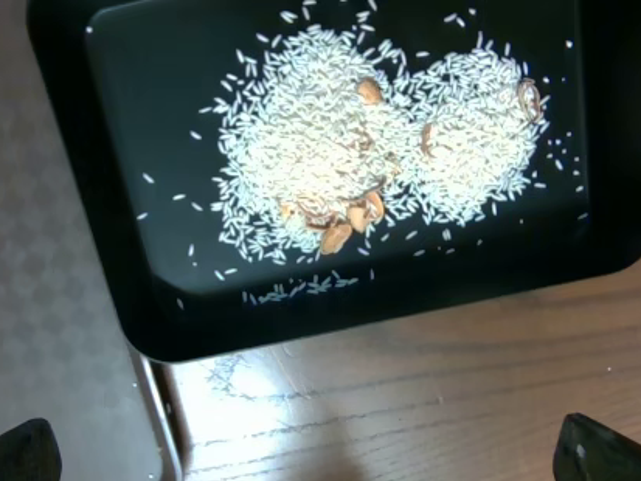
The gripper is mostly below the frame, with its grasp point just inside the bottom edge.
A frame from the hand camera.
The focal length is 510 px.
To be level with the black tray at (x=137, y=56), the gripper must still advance 20.5 cm.
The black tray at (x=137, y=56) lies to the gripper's left.
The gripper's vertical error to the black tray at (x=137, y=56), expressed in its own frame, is 6.7 cm up.
